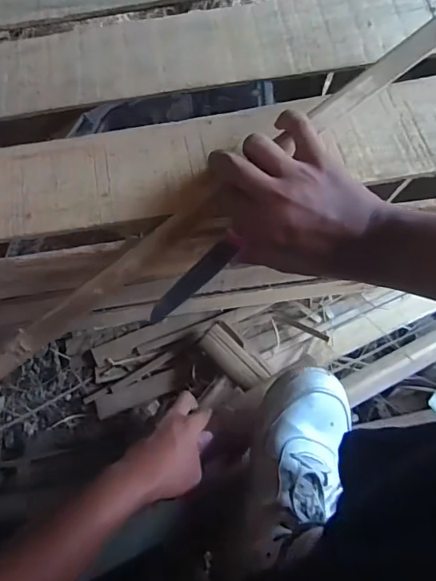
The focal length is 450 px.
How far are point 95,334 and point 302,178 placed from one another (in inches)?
19.17

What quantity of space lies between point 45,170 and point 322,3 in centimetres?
31.8

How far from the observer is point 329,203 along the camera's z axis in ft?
1.07

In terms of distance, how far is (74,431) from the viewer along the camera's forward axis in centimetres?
68.7

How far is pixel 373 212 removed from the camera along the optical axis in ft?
1.07

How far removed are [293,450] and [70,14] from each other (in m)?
0.51

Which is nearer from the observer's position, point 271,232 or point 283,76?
point 271,232

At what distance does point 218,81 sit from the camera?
399 millimetres

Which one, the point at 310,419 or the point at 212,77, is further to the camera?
the point at 310,419

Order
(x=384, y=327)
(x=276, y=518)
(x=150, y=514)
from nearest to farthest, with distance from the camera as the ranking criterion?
(x=276, y=518) → (x=150, y=514) → (x=384, y=327)

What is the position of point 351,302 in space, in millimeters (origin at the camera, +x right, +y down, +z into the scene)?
(201, 10, 745)

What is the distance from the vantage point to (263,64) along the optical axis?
0.40m

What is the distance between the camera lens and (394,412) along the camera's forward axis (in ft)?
2.42

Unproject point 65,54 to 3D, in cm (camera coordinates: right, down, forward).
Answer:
(-14.9, -23.2, 39.7)

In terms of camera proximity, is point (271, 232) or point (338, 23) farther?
point (338, 23)

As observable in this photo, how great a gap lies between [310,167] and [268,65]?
141 mm

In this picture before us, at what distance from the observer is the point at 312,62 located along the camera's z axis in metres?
0.41

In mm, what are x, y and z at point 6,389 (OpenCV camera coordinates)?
(-330, 149, 693)

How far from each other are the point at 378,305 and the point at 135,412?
397 millimetres

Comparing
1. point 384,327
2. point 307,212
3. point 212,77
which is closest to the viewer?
point 307,212

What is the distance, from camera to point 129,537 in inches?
21.16

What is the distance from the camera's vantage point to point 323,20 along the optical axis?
421 mm

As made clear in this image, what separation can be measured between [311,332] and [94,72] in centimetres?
48.1
